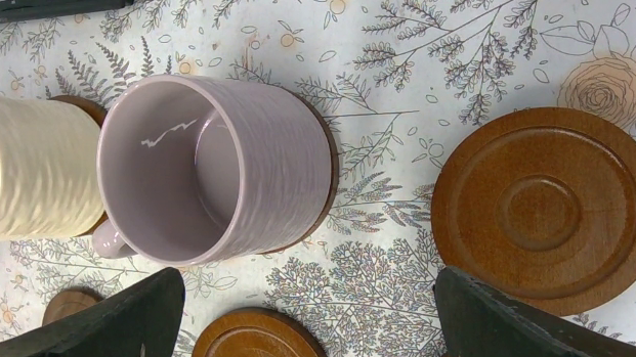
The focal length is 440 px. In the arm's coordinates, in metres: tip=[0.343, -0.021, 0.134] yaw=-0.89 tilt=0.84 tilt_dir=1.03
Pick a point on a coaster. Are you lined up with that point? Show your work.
Coaster: at (550, 209)
Where the gripper would land if lowered vertically: (388, 231)
Gap right in the image ~ 0.087 m
Gap up in the image ~ 0.016 m
Image right, in the arm's axes = (cos(yaw), sin(yaw)) = (cos(-0.89), sin(-0.89)) = (0.629, -0.777)
Image up, in the arm's axes = (-sin(yaw), cos(yaw)) = (0.777, 0.629)
Move = gap right * image right + gap up * image up = 0.087 * (0.629, -0.777) + 0.016 * (0.777, 0.629) = (0.067, -0.058) m
Goal = tip + move = (0.343, -0.021) + (0.067, -0.058) = (0.410, -0.079) m
Distance to move = sqrt(0.067**2 + (-0.058)**2) = 0.089 m
Lined up (within 0.02 m)? 0.089 >= 0.02, so no
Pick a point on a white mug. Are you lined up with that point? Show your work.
White mug: at (28, 188)
Where the gripper would land if lowered vertically: (388, 231)
Gap right in the image ~ -0.204 m
Gap up in the image ~ 0.028 m
Image right, in the arm's axes = (cos(yaw), sin(yaw)) = (cos(-0.89), sin(-0.89)) = (0.629, -0.777)
Image up, in the arm's axes = (-sin(yaw), cos(yaw)) = (0.777, 0.629)
Move = gap right * image right + gap up * image up = -0.204 * (0.629, -0.777) + 0.028 * (0.777, 0.629) = (-0.107, 0.176) m
Goal = tip + move = (0.343, -0.021) + (-0.107, 0.176) = (0.236, 0.155) m
Distance to move = sqrt((-0.107)**2 + 0.176**2) = 0.206 m
Lined up (within 0.02 m)? 0.206 >= 0.02, so no
